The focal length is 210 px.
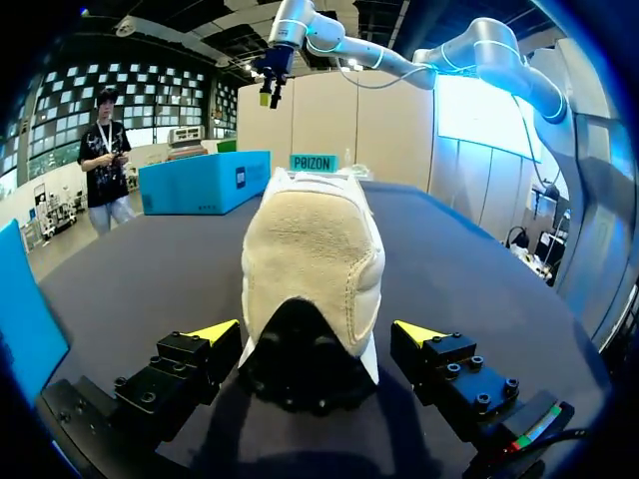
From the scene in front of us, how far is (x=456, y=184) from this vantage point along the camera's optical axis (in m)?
1.83

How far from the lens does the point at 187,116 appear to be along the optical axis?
192.08 inches

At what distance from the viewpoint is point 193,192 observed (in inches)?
16.62

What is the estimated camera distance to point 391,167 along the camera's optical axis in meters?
2.01

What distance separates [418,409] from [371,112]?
2.35 meters

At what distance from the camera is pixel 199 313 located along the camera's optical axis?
0.17 m

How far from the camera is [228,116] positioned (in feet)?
18.22

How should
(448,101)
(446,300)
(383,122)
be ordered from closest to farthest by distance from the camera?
(446,300) < (448,101) < (383,122)

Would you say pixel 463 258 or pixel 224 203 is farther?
pixel 224 203

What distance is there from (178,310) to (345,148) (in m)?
2.30

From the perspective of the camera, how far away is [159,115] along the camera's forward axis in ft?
12.78

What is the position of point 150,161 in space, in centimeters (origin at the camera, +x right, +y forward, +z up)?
(-432.9, 386.0, 215.8)

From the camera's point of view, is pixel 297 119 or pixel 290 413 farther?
pixel 297 119

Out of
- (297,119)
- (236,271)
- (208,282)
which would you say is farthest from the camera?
(297,119)

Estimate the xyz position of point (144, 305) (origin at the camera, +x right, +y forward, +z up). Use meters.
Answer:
(-0.186, 0.163, -0.066)

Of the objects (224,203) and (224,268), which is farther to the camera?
(224,203)

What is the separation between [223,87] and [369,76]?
606.5cm

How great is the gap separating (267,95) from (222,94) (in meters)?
7.18

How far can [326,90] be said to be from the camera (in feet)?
6.26

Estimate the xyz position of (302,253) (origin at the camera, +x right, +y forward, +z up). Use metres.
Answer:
(-0.006, 0.086, -0.004)

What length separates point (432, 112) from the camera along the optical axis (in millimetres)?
1588

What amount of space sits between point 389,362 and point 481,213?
262.5 cm

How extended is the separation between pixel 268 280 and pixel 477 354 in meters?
0.18
